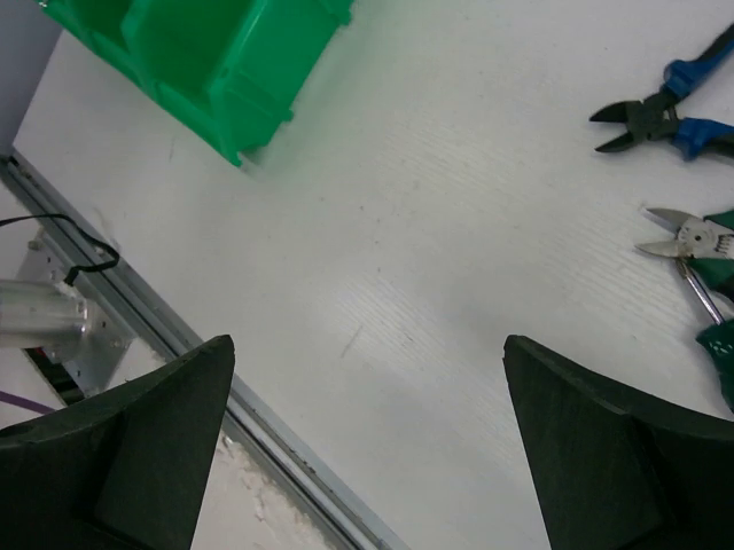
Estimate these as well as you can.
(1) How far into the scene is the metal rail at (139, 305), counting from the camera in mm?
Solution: 430 mm
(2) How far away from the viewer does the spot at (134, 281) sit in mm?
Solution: 438 mm
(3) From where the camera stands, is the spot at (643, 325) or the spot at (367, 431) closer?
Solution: the spot at (643, 325)
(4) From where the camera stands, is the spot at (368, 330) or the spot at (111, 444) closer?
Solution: the spot at (111, 444)
